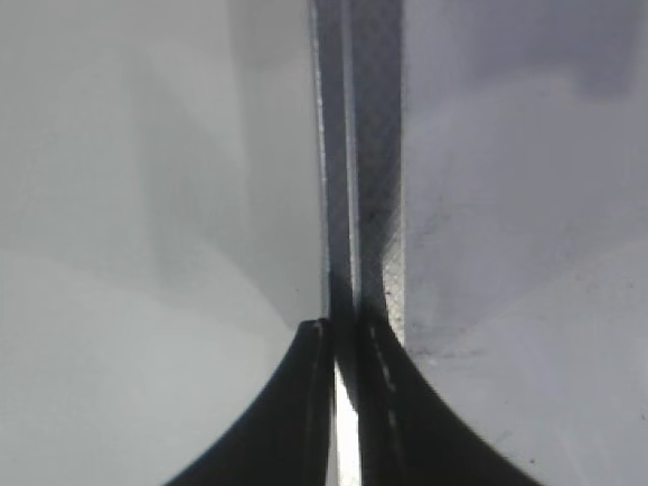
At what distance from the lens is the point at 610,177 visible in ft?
0.426

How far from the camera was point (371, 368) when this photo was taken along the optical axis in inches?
3.85

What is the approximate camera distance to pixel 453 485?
0.065m

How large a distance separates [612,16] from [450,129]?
4.1 cm

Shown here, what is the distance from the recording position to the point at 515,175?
0.129 metres

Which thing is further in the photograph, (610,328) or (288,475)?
(610,328)

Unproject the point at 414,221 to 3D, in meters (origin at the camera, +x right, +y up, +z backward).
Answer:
(0.022, 0.005, -0.132)

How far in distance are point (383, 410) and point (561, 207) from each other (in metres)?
0.076

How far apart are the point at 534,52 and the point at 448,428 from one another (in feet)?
0.272

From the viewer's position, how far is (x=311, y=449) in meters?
0.073

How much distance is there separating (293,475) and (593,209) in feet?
0.331

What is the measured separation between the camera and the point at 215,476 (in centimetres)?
6.7

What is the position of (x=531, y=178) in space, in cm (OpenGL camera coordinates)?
(4.9, 1.5, -12.9)

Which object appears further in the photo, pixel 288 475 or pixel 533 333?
pixel 533 333

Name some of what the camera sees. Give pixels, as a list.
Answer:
- frame rail (357,133)

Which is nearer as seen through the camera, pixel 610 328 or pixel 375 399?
pixel 375 399

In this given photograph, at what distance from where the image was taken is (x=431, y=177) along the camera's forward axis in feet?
0.420

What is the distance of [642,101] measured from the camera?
0.123 meters
